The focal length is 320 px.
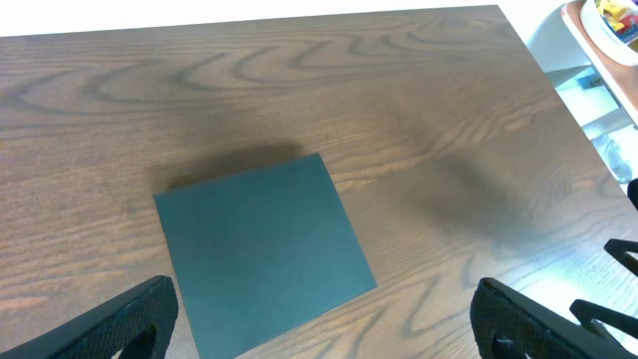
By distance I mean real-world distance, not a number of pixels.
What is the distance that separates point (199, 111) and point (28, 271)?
0.28m

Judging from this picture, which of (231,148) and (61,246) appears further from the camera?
(231,148)

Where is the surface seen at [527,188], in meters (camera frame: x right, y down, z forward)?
(0.424, 0.018, 0.661)

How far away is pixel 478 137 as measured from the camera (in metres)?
0.67

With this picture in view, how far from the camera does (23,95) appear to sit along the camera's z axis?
1.332 ft

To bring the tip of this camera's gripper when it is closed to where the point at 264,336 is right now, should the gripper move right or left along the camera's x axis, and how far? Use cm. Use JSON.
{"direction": "left", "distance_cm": 5.6}

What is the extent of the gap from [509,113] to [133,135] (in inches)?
29.58

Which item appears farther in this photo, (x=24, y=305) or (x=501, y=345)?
(x=24, y=305)

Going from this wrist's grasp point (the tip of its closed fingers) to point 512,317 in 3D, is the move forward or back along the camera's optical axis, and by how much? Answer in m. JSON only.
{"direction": "back", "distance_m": 0.020}

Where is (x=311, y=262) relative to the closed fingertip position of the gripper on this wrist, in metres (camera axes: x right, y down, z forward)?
(-0.011, 0.059, 0.267)

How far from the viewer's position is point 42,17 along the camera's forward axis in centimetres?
43.1

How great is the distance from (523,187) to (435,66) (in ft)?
1.03

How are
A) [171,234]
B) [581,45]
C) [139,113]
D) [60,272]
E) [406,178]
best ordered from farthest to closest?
[581,45], [406,178], [139,113], [60,272], [171,234]

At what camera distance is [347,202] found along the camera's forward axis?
507 millimetres

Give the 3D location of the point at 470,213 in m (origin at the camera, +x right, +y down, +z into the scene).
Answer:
(0.268, 0.061, 0.584)

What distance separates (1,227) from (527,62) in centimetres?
107.7

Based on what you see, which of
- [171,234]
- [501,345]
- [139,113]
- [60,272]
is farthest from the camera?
[139,113]

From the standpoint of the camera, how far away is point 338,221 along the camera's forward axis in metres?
0.39

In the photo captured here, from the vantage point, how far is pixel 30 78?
41.6 centimetres

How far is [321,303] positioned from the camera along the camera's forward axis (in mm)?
349

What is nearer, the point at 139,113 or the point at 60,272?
the point at 60,272

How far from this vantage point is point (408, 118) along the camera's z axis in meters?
0.62

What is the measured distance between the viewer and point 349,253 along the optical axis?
38.2 cm

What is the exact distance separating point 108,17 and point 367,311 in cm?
56.6

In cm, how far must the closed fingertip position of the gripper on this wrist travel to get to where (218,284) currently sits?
26.2

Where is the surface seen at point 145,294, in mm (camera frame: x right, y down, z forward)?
(-44, 29, 80)

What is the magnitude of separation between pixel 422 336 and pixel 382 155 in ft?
0.95
